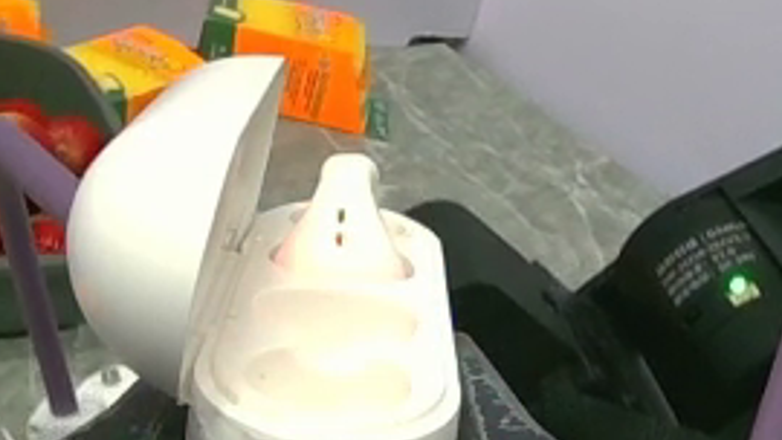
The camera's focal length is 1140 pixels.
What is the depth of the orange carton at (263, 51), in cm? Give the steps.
Actual span ≈ 13.2 cm
Endpoints: (200, 36), (369, 78)
Span in the image = √((369 − 200)² + (78 − 36)²) = 174 px
Depth = focal length × actual span / span in the image = 1140 × 13.2 / 174 = 86.5 cm
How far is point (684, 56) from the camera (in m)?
0.968
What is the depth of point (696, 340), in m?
0.285
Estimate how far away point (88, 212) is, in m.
0.097
